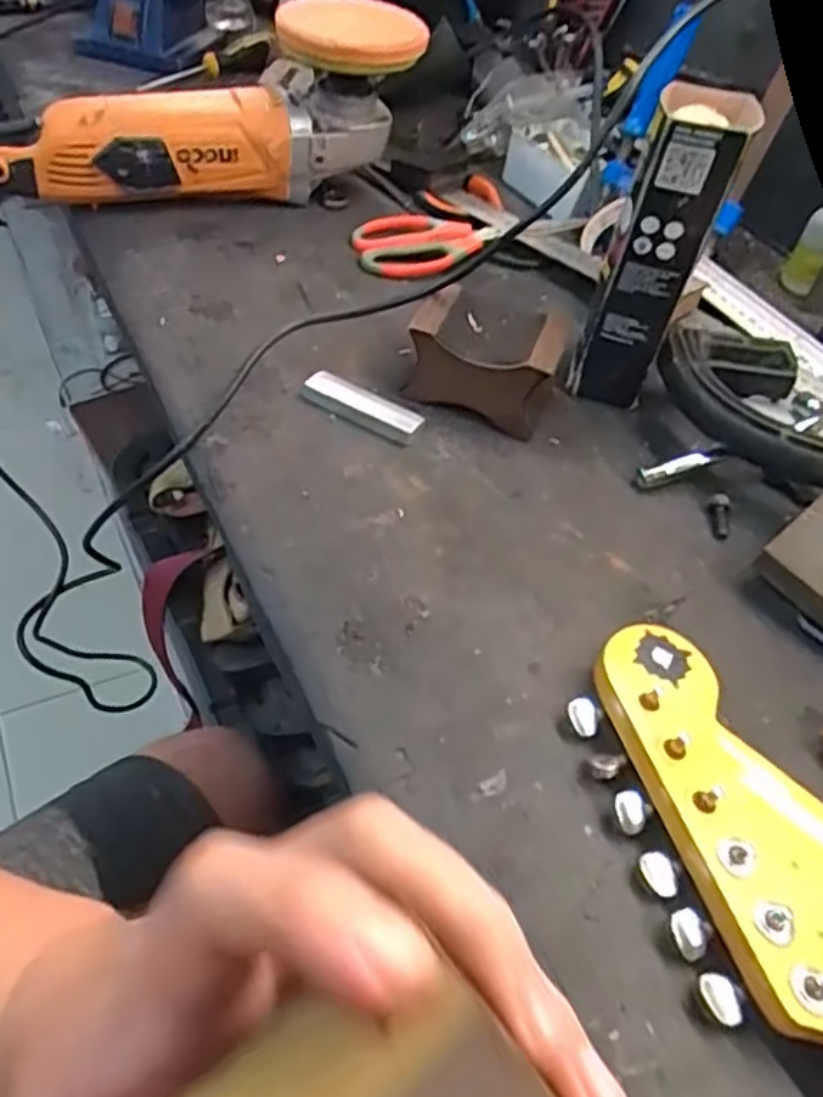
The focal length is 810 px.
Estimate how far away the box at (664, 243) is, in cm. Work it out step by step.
Edges: (719, 87), (612, 406)
Real size ≈ 21.5 cm
Apparent size = sqrt((719 - 612)^2 + (406 - 87)^2) = 336 px
Depth = focal length * real size / apparent size = 810 * 21.5 / 336 = 51.8 cm
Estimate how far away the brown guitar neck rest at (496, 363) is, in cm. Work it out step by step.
Edges: (408, 327), (556, 376)
Real size ≈ 10.4 cm
Apparent size = sqrt((556 - 408)^2 + (376 - 327)^2) = 156 px
Depth = focal length * real size / apparent size = 810 * 10.4 / 156 = 54.0 cm
